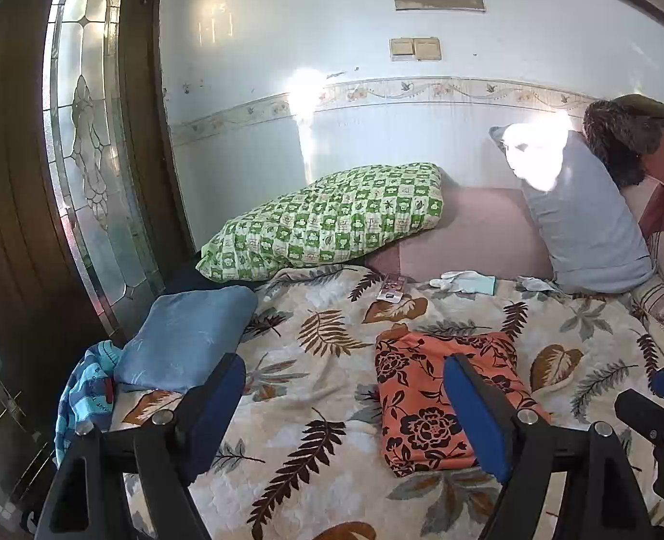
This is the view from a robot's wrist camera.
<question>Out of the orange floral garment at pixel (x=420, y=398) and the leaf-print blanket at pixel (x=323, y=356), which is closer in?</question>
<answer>That's the orange floral garment.</answer>
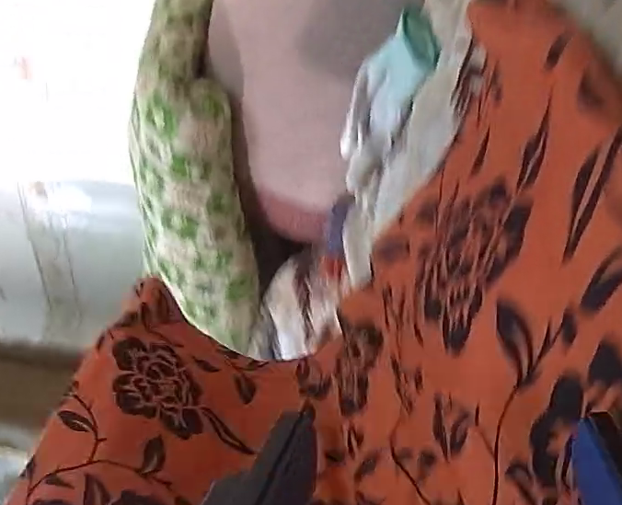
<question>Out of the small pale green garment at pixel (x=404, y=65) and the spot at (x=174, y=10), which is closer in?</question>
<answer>That's the small pale green garment at pixel (x=404, y=65).</answer>
